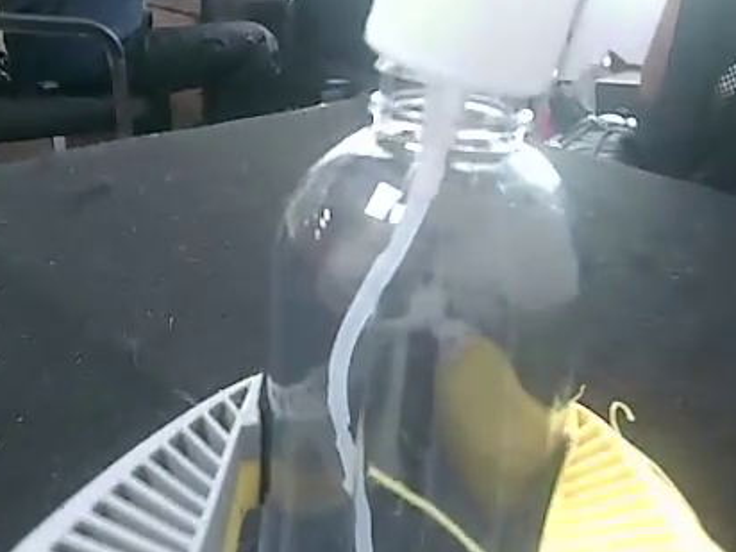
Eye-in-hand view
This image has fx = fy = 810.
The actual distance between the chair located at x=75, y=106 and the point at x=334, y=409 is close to one thousand seven hundred fifteen millimetres.
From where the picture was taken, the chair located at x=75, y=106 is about one thousand six hundred sixty-six millimetres away.
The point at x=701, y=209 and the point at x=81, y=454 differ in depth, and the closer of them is the point at x=81, y=454.
